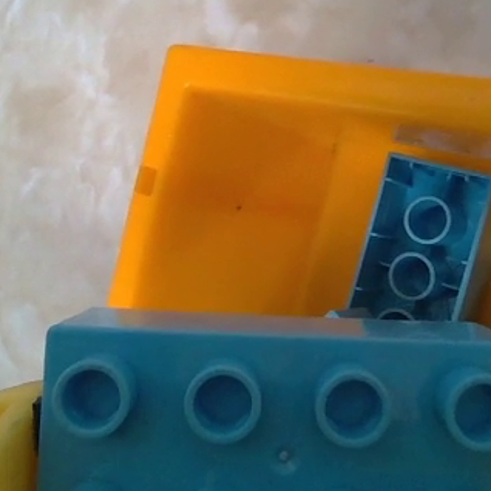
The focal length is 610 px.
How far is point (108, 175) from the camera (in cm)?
27.8
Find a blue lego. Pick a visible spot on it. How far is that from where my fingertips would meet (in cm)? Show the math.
Where the fingertips would meet: at (283, 412), depth: about 9.3 cm
Blue lego: at (425, 261), depth: about 16.3 cm
Ahead = object depth - fingertip depth = 16.3 - 9.3 = 7.0 cm
Right of the fingertips: about 3.8 cm
Down from the fingertips: about -1.4 cm
Total distance = sqrt(ahead^2 + right^2 + down^2) = sqrt(7.0^2 + 3.8^2 + (-1.4)^2) = 8.1 cm
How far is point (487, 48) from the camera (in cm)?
18.8
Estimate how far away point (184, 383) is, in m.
0.077
